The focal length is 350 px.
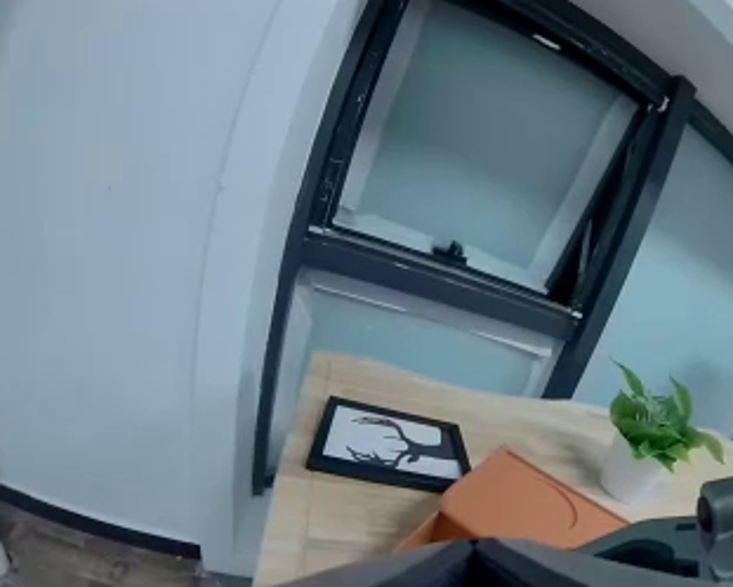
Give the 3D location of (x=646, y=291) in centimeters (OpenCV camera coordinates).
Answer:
(99.5, -5.1, 103.7)

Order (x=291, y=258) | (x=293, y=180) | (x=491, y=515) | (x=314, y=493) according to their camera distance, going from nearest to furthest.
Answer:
(x=491, y=515)
(x=314, y=493)
(x=293, y=180)
(x=291, y=258)

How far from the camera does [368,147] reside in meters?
1.067

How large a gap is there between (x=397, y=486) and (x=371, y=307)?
0.711 meters

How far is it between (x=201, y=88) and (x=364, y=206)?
59.6 centimetres

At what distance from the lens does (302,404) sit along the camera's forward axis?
495 millimetres

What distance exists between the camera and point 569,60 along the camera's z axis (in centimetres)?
84.7

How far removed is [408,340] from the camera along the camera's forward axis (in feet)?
3.542

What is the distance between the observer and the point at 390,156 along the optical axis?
3.519 ft

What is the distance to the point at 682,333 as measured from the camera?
1.074m

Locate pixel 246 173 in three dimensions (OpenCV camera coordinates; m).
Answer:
(-0.209, -0.208, 0.632)

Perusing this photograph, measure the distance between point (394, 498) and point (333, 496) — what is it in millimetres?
67

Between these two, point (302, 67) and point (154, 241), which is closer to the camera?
point (302, 67)

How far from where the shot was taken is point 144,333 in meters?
0.708

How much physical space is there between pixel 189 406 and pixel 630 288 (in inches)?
53.67

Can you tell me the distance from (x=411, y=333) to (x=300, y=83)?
2.349 feet

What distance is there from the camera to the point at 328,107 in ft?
2.787

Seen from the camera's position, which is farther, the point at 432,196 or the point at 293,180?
the point at 432,196

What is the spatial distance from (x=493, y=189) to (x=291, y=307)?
27.90 inches

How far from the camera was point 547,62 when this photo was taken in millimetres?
941

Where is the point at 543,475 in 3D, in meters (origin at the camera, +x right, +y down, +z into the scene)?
(0.186, 0.196, 0.318)

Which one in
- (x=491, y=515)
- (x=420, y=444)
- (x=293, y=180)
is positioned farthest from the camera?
(x=293, y=180)

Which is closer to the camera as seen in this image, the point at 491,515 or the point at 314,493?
the point at 491,515
